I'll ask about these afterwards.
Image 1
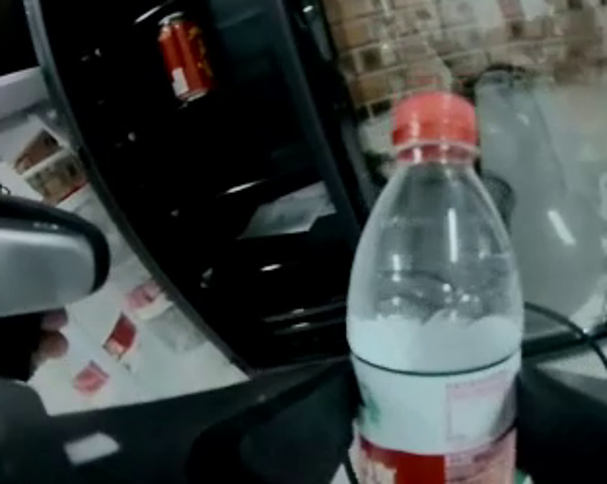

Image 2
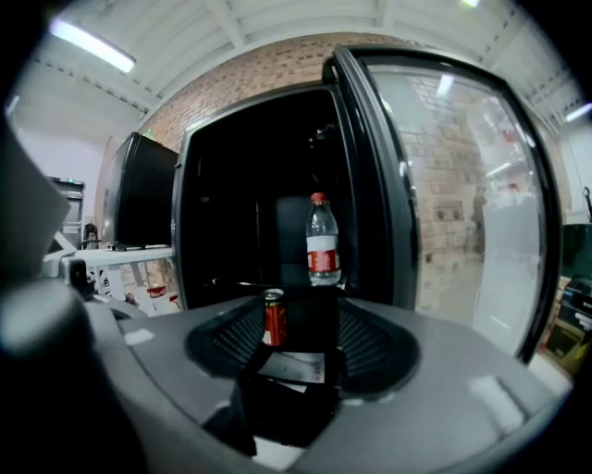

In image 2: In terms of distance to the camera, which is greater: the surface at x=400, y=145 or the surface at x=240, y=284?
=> The surface at x=240, y=284
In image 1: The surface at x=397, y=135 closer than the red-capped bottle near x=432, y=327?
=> No
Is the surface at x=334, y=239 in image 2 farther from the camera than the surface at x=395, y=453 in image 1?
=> Yes
